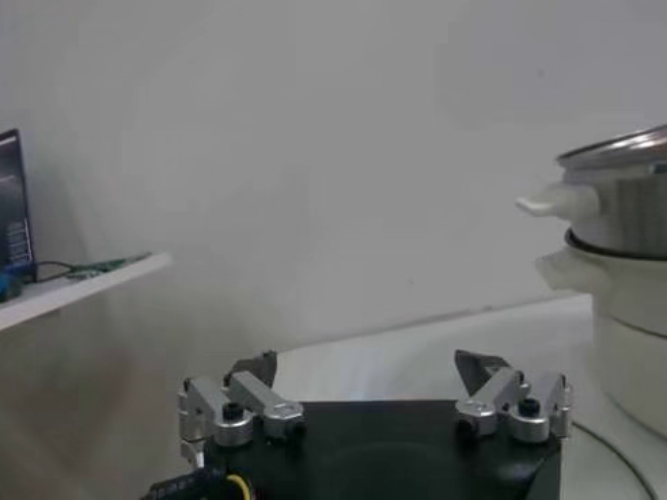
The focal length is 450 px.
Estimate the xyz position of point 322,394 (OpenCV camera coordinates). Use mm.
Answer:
(-13, 178, 547)

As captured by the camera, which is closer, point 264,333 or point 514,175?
point 514,175

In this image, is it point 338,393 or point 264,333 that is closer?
point 338,393

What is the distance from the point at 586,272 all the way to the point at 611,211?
0.054 m

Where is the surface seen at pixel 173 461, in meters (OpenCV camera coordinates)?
(-0.303, 0.400, 0.843)

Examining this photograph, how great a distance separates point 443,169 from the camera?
2.175 ft

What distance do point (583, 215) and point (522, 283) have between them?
1.198 ft

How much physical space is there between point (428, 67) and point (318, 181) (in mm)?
232

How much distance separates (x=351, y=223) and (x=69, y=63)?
54.6cm

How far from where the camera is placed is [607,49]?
0.590 m

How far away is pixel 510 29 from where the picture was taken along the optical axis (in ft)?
2.004

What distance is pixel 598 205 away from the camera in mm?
317

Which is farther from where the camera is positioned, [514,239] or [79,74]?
[79,74]

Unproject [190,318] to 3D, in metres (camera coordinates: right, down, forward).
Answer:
(-0.250, 0.120, 0.787)

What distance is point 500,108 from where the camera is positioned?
2.074ft

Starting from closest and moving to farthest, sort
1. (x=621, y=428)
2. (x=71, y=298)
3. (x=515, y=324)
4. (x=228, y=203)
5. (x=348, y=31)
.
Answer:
(x=621, y=428) → (x=71, y=298) → (x=515, y=324) → (x=348, y=31) → (x=228, y=203)

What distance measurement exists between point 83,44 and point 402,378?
73.3 centimetres

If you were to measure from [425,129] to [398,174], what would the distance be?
7.6 centimetres

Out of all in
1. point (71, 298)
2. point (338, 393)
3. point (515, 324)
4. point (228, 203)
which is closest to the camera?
point (71, 298)

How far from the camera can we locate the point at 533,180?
2.102 feet

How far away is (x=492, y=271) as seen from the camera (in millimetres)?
675

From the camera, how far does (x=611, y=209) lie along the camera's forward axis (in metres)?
0.306

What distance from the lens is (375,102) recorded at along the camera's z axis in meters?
0.666
